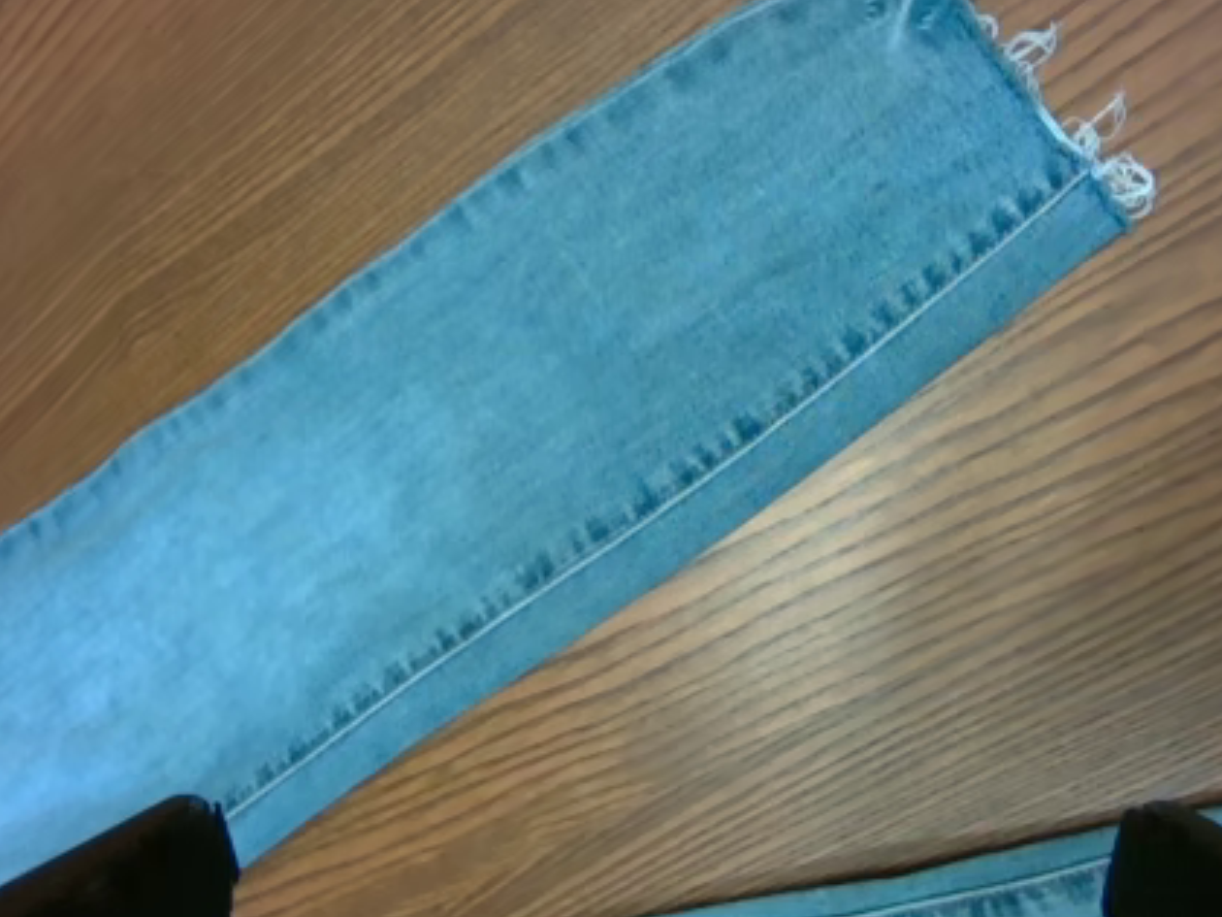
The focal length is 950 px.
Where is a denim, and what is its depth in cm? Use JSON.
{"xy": [708, 278], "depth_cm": 33.1}
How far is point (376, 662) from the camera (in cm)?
38.3
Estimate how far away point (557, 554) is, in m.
0.357
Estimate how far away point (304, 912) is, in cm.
40.6
